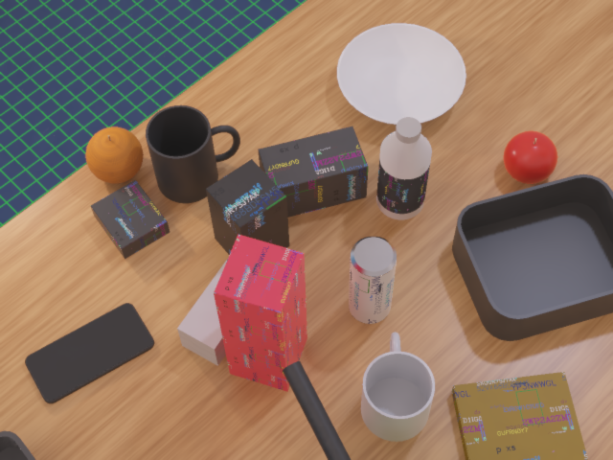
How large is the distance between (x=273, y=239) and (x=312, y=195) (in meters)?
0.084

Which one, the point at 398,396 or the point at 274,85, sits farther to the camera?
the point at 274,85

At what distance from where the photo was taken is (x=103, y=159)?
1.358 metres

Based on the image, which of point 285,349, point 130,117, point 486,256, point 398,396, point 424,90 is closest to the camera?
point 285,349

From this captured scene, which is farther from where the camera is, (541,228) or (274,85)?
(274,85)

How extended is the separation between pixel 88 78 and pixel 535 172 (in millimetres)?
1483

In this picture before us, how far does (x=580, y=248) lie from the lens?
1.346 m

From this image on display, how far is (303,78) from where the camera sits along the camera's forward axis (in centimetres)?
149.8

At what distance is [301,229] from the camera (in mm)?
1371

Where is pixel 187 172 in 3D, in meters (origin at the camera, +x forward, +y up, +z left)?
(1.331, 0.074, 0.152)

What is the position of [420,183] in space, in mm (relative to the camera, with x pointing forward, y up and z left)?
(1313, 58, -144)

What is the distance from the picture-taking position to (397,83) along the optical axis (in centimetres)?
148.5

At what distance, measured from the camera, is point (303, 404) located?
3.634 feet

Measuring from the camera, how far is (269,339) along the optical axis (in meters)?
1.138

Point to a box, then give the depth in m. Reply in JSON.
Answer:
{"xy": [317, 170], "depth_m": 1.327}

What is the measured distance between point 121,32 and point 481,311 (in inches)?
63.47

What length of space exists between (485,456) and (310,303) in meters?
0.287

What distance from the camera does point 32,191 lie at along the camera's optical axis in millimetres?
2387
